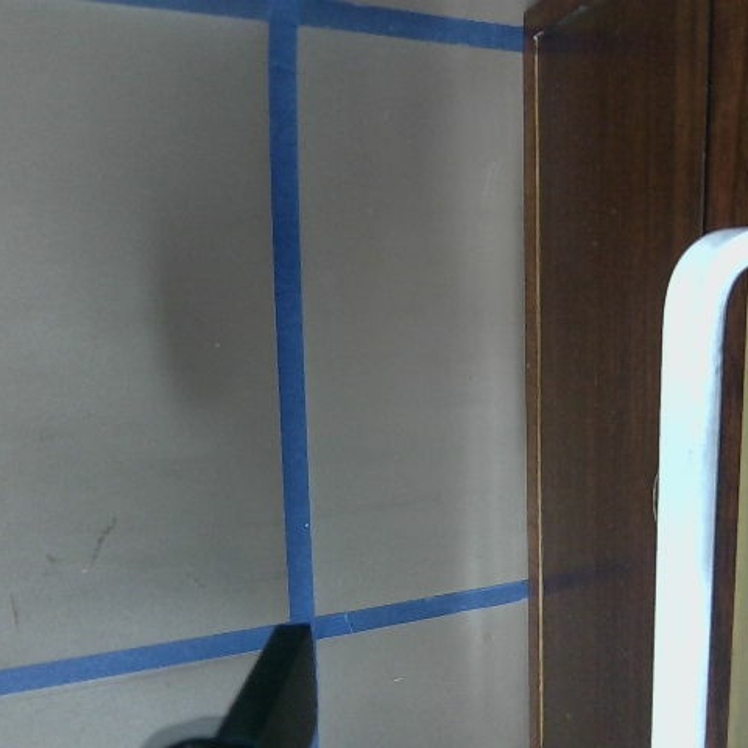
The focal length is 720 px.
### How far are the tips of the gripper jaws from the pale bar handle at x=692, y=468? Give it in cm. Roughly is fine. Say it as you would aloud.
Five centimetres.

